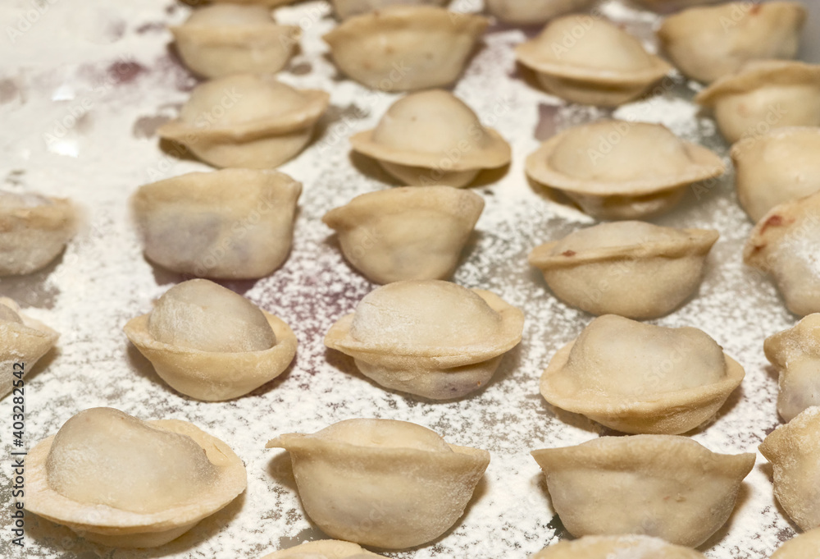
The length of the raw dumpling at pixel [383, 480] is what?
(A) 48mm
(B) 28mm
A
